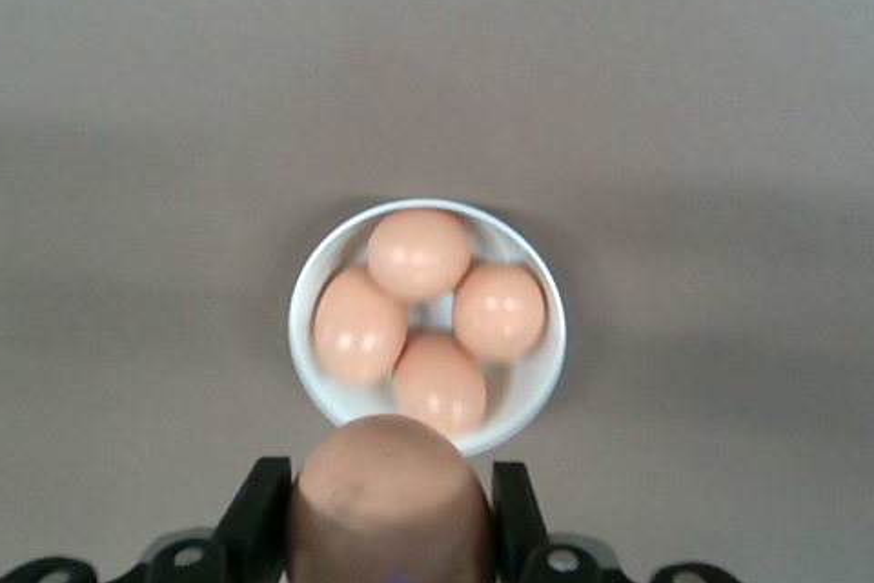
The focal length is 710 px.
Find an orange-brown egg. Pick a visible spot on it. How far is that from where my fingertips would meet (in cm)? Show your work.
Where the fingertips would meet: at (395, 498), depth ≈ 16.4 cm
Orange-brown egg: at (439, 383), depth ≈ 30.5 cm
Ahead = object depth − fingertip depth = 30.5 − 16.4 = 14.1 cm
Right of the fingertips ≈ 1.0 cm
Down from the fingertips ≈ 0.2 cm
Straight-line distance = √(ahead² + right² + down²) = √(14.1² + 1.0² + 0.2²) = 14.1 cm
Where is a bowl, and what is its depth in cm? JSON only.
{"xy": [519, 385], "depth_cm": 32.0}
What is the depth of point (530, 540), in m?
0.124
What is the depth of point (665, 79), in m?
0.312
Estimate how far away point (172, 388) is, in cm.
37.1
